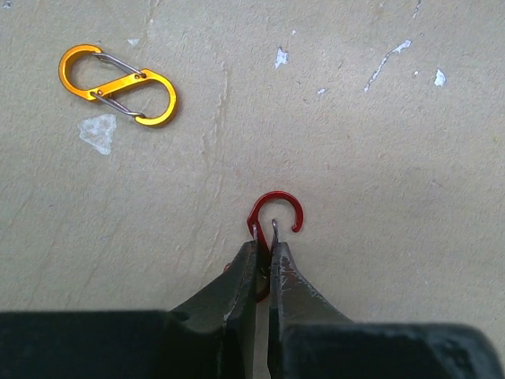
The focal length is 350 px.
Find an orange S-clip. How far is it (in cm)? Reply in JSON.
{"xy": [134, 77], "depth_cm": 14.5}
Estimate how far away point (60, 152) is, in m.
0.150
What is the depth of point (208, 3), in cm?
15.1
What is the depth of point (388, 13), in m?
0.153
